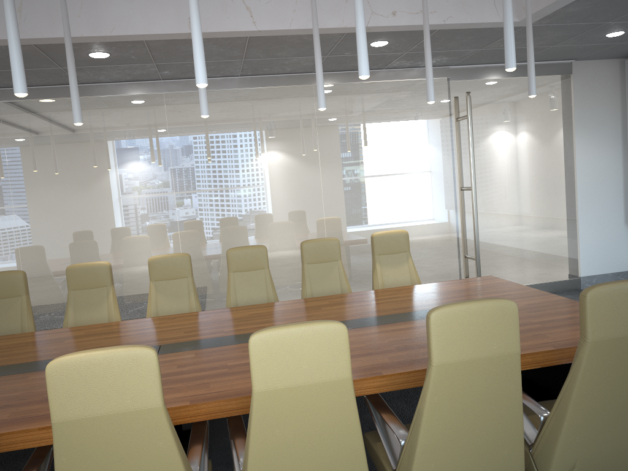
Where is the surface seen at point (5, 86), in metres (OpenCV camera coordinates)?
(-3.79, -1.83, 6.68)

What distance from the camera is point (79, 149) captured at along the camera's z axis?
6992 mm

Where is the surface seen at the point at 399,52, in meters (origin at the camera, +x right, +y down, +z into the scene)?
(1.05, -2.24, 6.65)

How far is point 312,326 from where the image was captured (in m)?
2.33

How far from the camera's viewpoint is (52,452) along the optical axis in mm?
2898

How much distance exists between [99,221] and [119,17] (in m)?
3.00

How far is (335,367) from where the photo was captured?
2.36 m

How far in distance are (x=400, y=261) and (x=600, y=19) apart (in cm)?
340

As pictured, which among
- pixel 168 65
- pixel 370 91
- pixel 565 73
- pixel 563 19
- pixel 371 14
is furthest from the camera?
pixel 565 73

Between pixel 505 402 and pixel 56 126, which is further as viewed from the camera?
pixel 56 126

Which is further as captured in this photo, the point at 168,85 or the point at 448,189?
the point at 448,189

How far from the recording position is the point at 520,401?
8.58ft

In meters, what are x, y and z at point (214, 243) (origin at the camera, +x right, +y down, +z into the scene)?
(-1.36, 0.11, 7.40)

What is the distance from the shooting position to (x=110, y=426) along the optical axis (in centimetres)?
221

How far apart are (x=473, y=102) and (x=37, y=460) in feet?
23.3

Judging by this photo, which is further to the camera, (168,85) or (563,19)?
(168,85)

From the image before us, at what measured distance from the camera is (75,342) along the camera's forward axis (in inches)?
172

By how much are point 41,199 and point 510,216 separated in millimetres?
6572

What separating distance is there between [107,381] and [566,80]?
321 inches

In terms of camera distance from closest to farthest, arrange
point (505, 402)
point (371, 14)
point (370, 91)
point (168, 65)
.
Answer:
point (505, 402)
point (371, 14)
point (168, 65)
point (370, 91)

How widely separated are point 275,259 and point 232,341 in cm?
360

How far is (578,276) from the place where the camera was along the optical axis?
8.50 metres

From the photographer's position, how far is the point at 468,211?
8.07 metres
